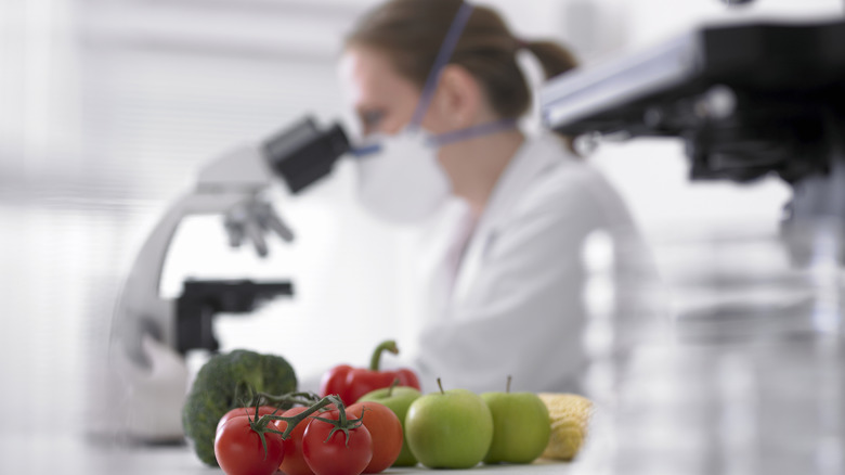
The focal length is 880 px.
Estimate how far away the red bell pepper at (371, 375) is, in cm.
90.7
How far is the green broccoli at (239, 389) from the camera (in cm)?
85.0
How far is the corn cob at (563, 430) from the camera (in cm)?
85.6
